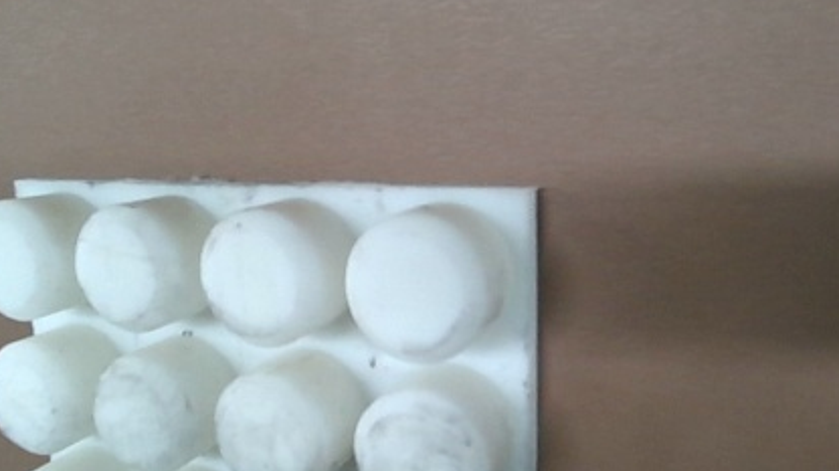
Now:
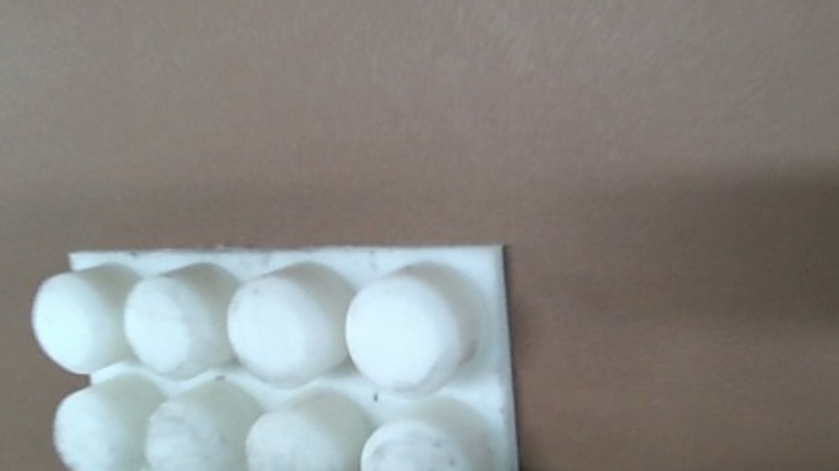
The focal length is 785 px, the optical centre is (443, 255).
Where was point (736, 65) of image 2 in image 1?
out of view
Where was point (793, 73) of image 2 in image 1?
out of view
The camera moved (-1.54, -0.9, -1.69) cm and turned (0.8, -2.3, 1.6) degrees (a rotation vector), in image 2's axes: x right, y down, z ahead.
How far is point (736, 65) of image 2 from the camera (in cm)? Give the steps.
In image 1: out of view, so can't triangulate
Depth by eye: about 14.5 cm
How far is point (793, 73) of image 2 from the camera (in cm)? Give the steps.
In image 1: out of view, so can't triangulate
Depth by eye: about 14.2 cm
